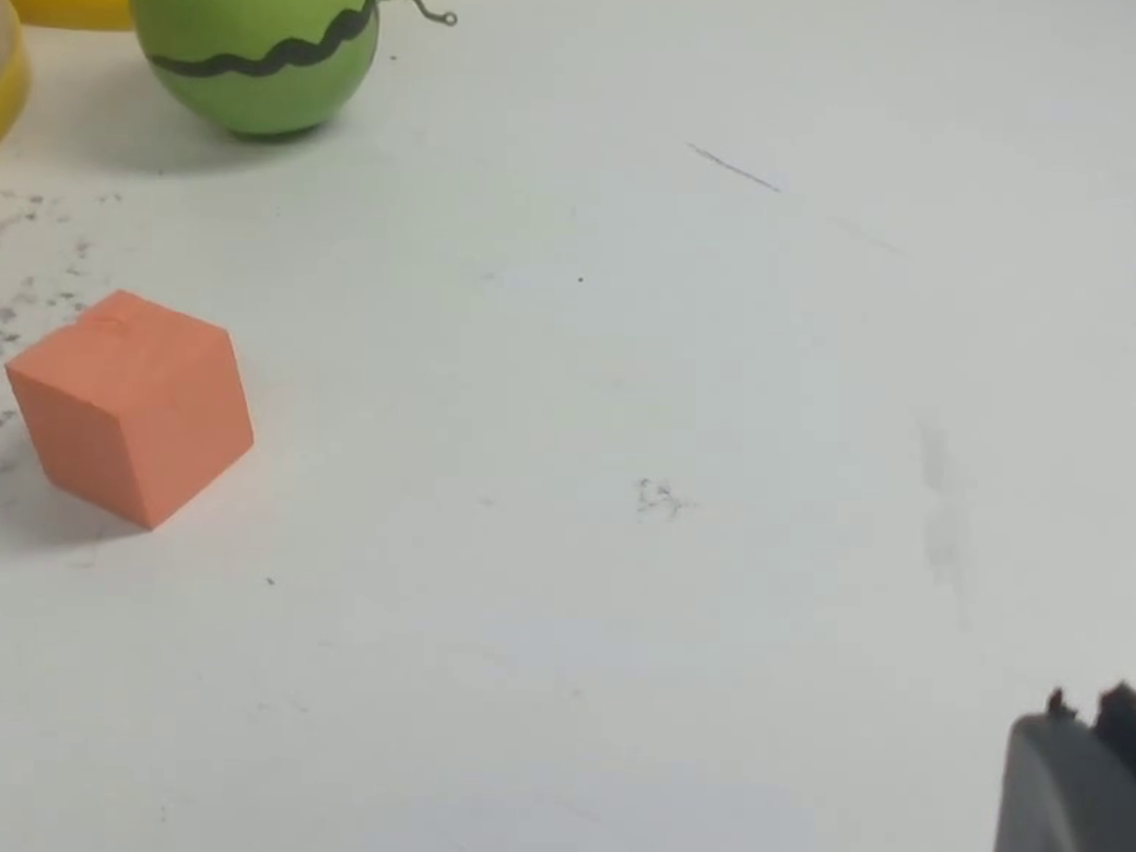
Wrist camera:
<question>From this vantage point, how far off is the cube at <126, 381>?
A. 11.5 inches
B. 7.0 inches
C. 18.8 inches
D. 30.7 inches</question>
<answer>A. 11.5 inches</answer>
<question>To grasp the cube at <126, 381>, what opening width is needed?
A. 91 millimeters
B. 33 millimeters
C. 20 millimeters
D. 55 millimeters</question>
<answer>D. 55 millimeters</answer>
